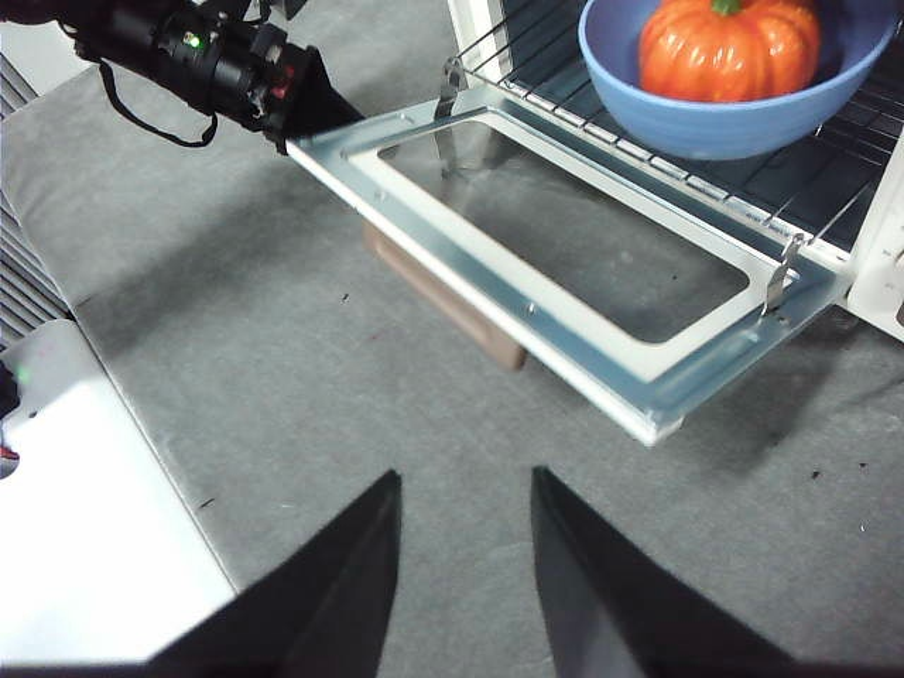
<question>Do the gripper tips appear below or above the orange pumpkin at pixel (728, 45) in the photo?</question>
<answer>below</answer>
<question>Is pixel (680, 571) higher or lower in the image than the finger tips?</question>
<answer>lower</answer>
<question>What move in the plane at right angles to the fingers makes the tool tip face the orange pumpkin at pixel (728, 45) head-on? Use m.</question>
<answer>right by 0.118, then up by 0.090</answer>
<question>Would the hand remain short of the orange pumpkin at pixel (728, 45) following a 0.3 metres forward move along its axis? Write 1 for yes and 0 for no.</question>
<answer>0</answer>
